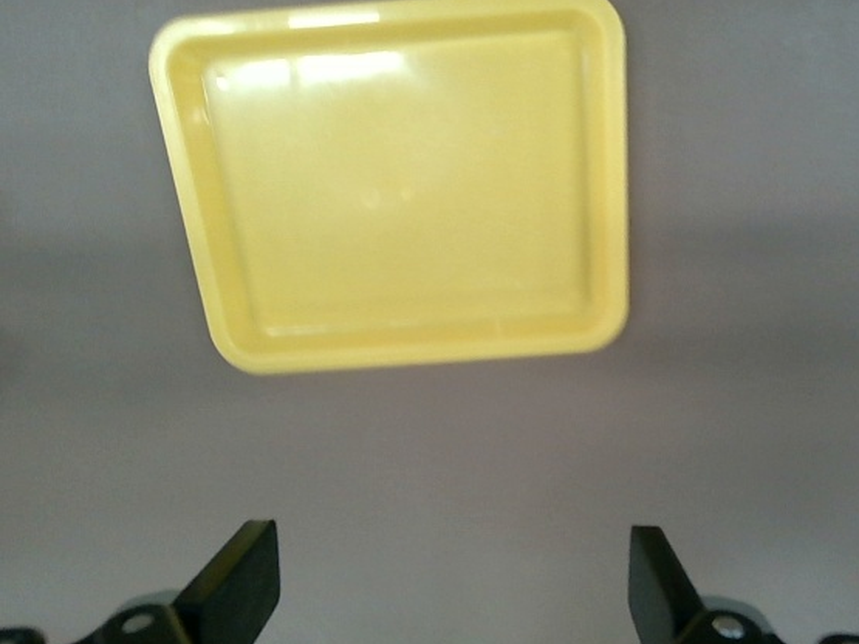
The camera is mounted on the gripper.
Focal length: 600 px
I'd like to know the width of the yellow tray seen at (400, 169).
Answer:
roughly 33.2 centimetres
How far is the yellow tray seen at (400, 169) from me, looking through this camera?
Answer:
roughly 46.6 centimetres
